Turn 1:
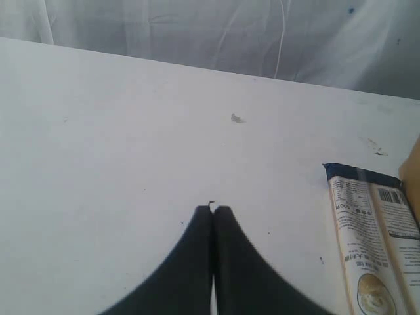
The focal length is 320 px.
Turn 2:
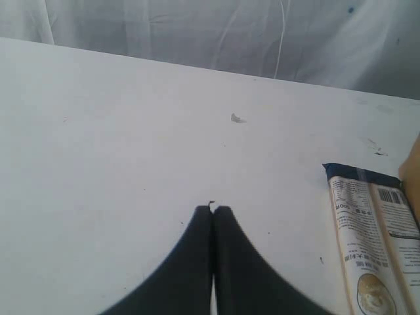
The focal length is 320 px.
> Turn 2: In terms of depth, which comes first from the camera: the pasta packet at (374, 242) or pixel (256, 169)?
the pasta packet at (374, 242)
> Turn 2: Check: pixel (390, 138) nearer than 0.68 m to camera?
yes
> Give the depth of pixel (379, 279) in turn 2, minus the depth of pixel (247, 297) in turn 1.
0.22 m
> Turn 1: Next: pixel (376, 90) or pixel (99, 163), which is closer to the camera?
pixel (99, 163)
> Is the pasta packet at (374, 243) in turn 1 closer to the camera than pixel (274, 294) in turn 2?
no
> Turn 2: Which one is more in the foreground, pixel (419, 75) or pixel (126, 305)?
pixel (126, 305)
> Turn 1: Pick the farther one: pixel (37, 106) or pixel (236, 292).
pixel (37, 106)
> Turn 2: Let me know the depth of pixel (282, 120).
0.55 m
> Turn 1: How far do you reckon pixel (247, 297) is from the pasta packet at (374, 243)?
0.31 m
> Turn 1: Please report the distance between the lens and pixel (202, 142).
0.46 m
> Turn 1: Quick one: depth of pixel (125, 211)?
0.33 m
